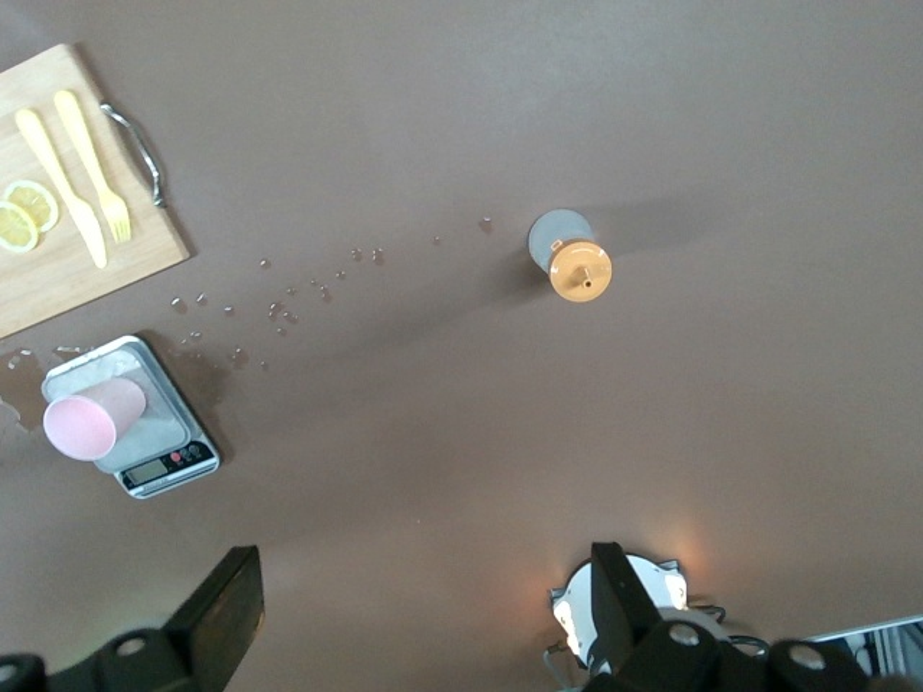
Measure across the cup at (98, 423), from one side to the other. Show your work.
True span ≈ 7.2 cm
Edges: (86, 389), (108, 451)
Span in the image = sqrt((108 - 86)^2 + (451 - 389)^2) = 66 px
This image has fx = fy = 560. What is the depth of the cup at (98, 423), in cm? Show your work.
Depth = focal length * true span / span in the image = 560 * 7.2 / 66 = 61.1 cm
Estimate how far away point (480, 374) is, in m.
0.69
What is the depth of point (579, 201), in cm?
61.3
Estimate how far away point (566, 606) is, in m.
0.78
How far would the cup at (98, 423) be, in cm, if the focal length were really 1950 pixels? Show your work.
Depth = focal length * true span / span in the image = 1950 * 7.2 / 66 = 212.7 cm
